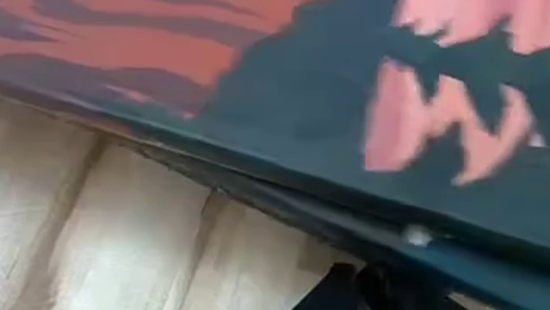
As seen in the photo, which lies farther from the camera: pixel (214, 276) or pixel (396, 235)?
Pixel (214, 276)
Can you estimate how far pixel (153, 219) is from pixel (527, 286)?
Around 8.0cm
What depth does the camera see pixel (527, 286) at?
Around 6.9cm
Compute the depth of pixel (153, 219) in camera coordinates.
Around 11.6cm
